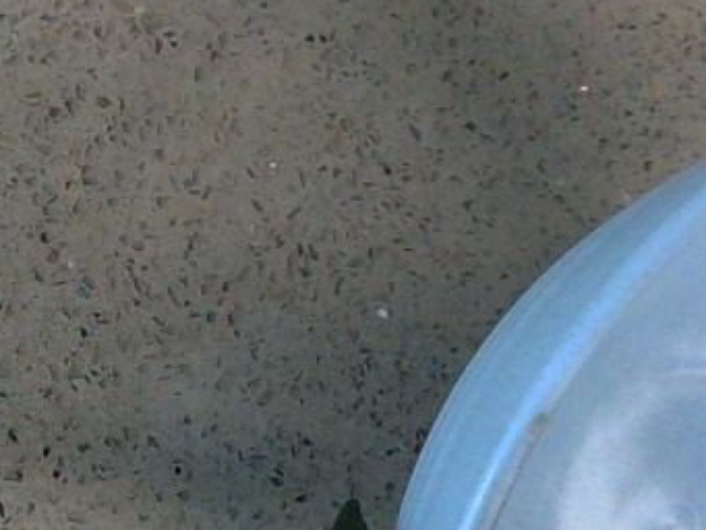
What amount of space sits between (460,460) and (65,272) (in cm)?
9.3

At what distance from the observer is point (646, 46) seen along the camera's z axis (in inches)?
8.16

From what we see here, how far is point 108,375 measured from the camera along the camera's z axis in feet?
0.47

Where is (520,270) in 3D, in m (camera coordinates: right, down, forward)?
(0.036, 0.001, 0.181)

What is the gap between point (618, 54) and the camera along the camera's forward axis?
8.01 inches

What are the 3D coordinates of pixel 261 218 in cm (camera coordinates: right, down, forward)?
(-1.8, -0.9, 16.2)

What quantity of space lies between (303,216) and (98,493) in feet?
0.22

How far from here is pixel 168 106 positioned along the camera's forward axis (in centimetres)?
15.9

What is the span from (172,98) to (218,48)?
0.01 m

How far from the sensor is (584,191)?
191 mm

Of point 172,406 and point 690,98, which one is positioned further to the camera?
point 690,98

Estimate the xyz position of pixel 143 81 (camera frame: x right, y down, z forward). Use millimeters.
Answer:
(-40, -34, 158)

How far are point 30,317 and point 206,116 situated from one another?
0.167 ft

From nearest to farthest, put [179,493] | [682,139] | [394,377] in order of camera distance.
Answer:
[179,493] < [394,377] < [682,139]

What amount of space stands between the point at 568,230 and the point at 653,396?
0.194ft

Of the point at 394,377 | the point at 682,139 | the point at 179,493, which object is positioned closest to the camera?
the point at 179,493

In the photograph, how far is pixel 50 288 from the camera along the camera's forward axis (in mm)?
144

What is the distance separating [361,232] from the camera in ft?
0.56

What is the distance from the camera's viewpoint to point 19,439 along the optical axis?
137mm

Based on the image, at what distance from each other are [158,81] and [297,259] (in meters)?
0.04

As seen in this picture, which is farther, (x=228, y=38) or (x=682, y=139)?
(x=682, y=139)

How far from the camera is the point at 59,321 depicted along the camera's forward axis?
0.470ft
